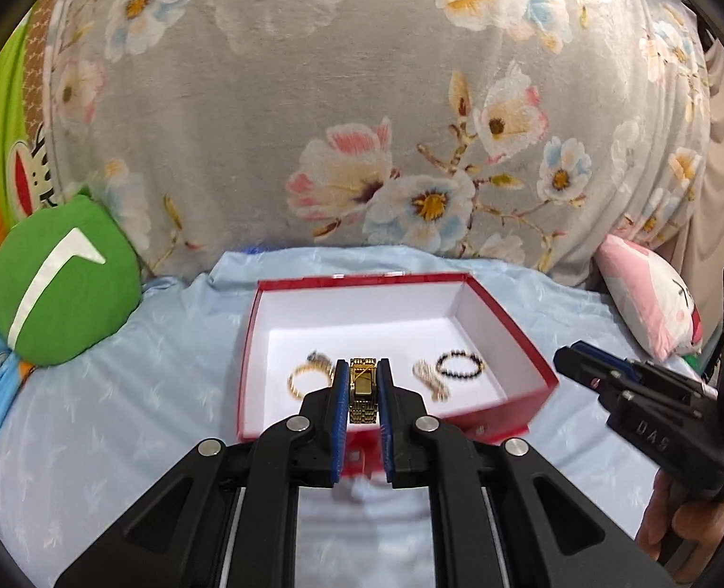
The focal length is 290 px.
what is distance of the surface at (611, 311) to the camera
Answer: 53.1 cm.
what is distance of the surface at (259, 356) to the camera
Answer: 33.7 cm.
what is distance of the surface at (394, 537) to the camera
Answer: 19.6 cm.
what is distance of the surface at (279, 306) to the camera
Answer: 41.5 cm.
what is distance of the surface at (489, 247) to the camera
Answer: 60.0 cm.
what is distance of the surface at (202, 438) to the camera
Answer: 26.7 cm.
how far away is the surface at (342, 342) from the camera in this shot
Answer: 42.7 cm.
